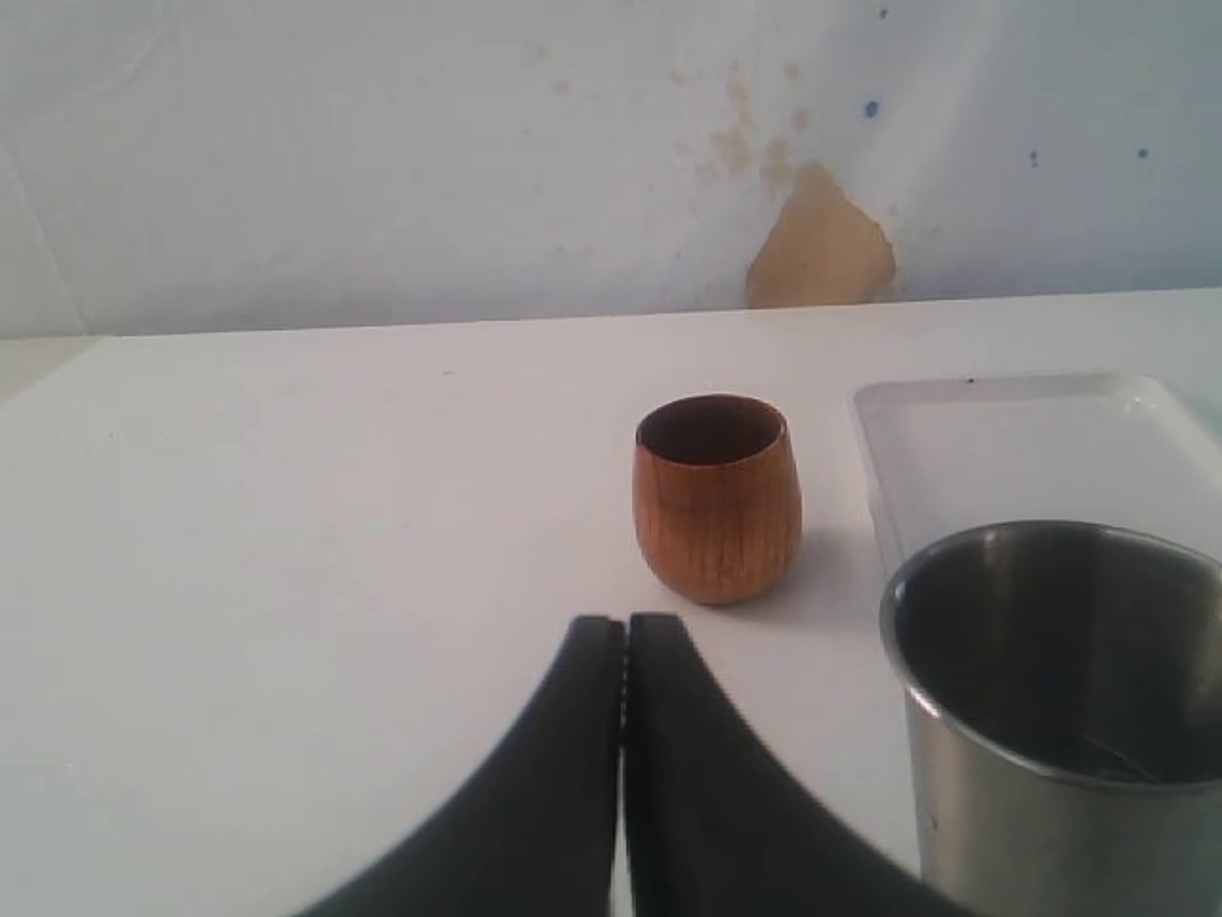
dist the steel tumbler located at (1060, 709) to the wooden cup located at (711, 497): 147 mm.
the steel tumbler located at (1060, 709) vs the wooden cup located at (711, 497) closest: The steel tumbler.
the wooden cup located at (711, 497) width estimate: 72 mm.
